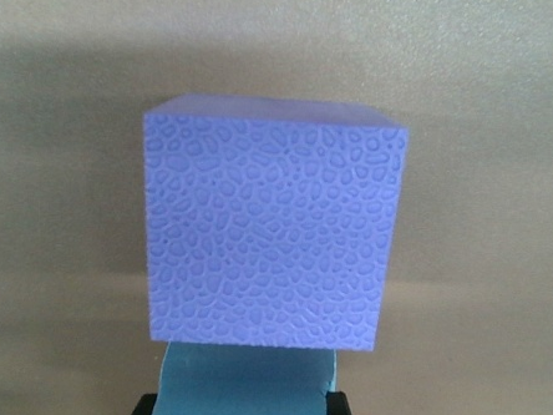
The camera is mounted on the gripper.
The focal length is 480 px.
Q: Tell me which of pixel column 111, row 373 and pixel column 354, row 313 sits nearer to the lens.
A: Pixel column 354, row 313.
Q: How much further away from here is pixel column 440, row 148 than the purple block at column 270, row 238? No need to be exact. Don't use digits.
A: Two inches.
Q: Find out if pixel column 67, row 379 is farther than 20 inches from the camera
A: No.
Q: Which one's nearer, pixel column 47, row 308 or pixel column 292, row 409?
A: Pixel column 292, row 409.
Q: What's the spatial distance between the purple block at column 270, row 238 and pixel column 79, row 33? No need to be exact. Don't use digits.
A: Four inches.
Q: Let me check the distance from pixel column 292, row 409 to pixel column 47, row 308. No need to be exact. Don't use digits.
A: Four inches.
